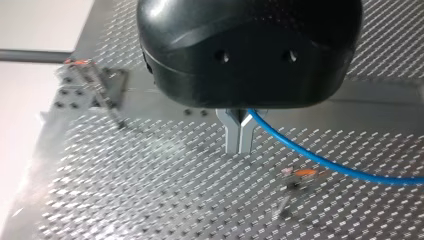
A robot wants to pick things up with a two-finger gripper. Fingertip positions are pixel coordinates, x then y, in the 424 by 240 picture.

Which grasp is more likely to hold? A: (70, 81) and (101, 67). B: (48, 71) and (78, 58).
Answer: A

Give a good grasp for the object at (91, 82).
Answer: [[69, 77], [98, 65]]

